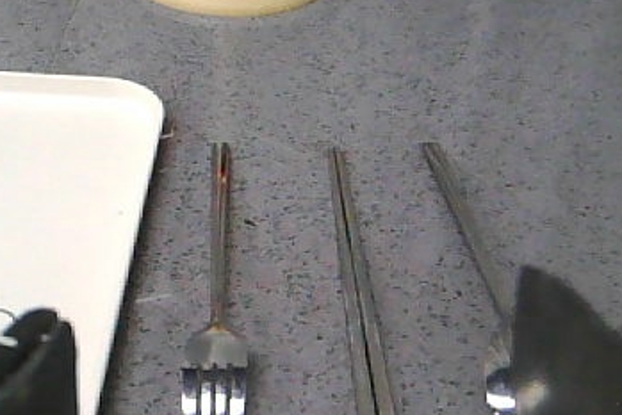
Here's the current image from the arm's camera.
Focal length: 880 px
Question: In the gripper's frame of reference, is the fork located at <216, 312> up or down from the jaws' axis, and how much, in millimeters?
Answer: Down 126 mm

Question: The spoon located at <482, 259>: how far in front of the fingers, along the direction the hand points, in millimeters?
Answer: About 250 mm

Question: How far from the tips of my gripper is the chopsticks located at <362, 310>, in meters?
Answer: About 0.254 m

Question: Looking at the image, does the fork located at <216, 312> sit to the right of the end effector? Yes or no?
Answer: No

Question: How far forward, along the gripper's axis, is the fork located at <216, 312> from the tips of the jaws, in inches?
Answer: About 8.3 in

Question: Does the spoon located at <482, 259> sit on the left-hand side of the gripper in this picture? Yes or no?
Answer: No

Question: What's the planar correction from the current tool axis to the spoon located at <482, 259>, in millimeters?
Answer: Right 84 mm, then down 123 mm

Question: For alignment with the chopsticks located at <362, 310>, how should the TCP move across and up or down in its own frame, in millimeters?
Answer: Right 28 mm, then down 129 mm

